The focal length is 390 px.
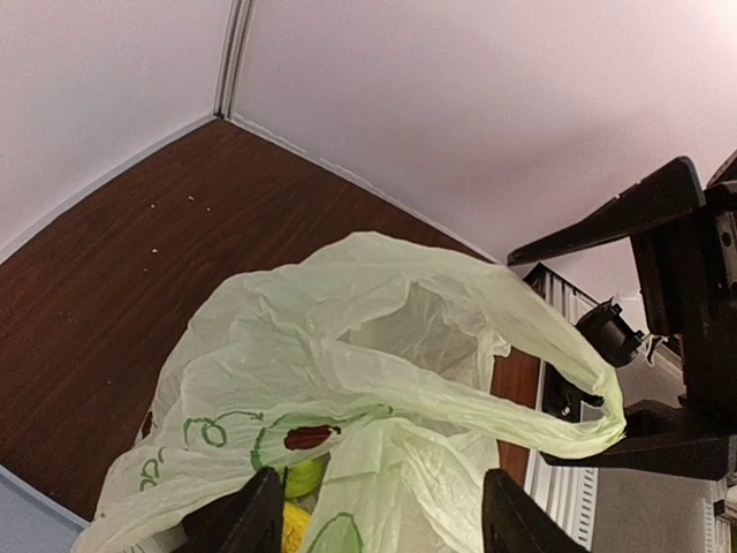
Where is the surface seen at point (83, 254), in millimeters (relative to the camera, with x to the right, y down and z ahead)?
(-370, -43, 388)

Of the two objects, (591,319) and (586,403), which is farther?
(586,403)

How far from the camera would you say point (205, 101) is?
2.097 feet

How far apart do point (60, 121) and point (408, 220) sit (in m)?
0.556

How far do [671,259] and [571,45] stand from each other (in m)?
0.474

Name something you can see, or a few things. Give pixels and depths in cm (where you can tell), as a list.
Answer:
- fruit (302,476): 29.4 cm
- bag (346,346)

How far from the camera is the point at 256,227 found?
51.6cm

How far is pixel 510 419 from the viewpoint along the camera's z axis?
11.5 centimetres

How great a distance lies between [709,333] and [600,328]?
37.2cm

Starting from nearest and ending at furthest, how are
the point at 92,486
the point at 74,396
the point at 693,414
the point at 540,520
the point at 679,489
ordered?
the point at 540,520, the point at 693,414, the point at 92,486, the point at 74,396, the point at 679,489

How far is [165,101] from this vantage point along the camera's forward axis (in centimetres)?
53.2

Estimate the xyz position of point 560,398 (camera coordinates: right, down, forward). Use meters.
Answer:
(0.261, 0.157, 0.502)

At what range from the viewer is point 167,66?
1.602ft

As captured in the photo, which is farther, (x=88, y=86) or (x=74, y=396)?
(x=88, y=86)

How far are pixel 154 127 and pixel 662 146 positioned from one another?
2.724ft

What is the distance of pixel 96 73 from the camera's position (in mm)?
365

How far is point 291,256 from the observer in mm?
507

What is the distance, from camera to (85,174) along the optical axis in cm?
44.5
